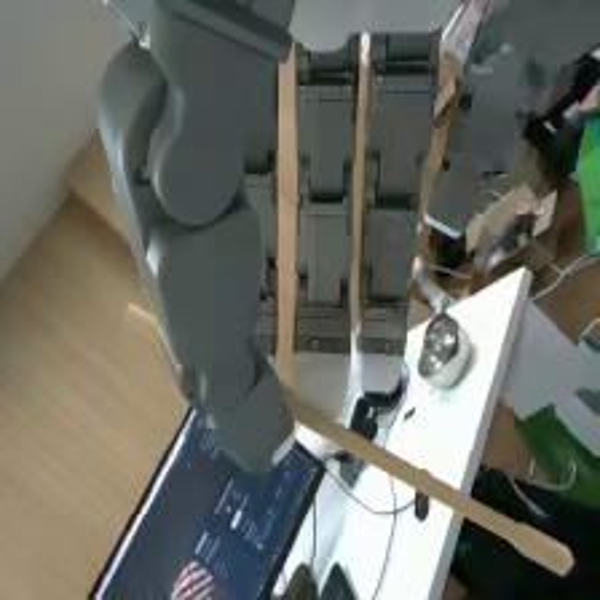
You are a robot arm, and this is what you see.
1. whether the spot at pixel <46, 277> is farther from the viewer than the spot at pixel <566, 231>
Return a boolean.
true
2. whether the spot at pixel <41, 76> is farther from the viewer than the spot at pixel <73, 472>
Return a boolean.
false
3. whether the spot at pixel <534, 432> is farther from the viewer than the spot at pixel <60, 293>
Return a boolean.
false
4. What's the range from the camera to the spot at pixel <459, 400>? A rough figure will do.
0.7 m
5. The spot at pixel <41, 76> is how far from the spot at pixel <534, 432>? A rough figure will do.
2.6 m
